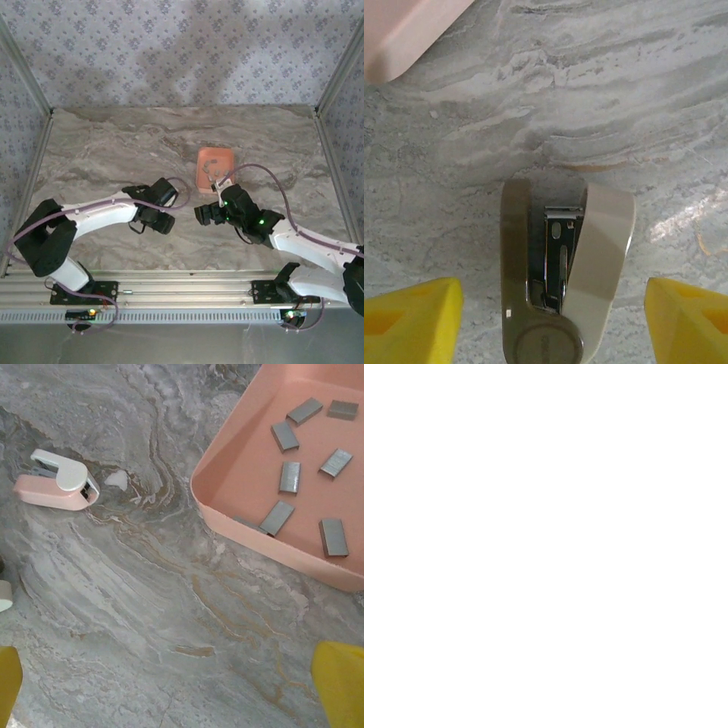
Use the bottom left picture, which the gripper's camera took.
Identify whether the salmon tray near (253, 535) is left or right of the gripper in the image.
right

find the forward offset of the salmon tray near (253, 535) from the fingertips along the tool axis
~0.090 m

